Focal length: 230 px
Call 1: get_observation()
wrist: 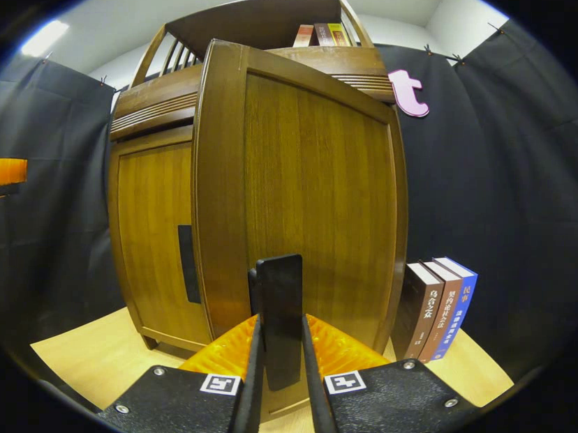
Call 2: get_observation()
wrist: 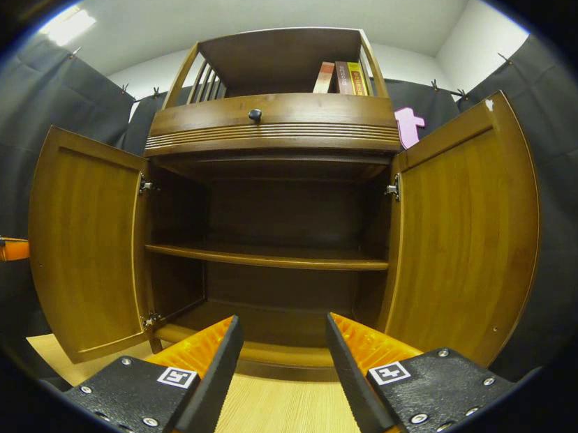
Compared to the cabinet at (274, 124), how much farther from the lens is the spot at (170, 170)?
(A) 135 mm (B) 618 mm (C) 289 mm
A
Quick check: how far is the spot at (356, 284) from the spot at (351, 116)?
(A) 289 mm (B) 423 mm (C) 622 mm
C
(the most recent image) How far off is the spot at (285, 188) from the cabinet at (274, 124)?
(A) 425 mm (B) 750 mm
A
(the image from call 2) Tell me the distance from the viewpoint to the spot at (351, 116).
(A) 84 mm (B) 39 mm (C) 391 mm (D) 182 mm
C
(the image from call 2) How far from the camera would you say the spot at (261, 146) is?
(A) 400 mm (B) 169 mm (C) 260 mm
A
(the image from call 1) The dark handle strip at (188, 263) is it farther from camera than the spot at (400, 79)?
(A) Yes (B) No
B
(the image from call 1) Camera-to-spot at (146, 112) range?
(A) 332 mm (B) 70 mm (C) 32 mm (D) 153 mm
A
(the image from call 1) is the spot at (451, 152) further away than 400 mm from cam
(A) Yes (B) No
A
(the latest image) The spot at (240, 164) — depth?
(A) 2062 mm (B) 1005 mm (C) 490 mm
C
